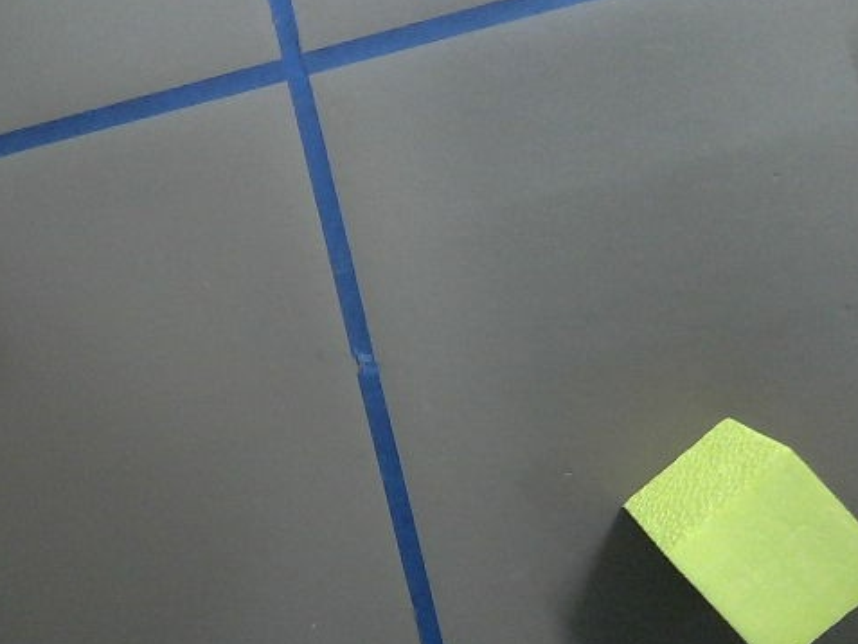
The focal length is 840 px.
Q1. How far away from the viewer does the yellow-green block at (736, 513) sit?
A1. 31.1 centimetres

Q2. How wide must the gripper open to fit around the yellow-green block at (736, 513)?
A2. 5.9 centimetres

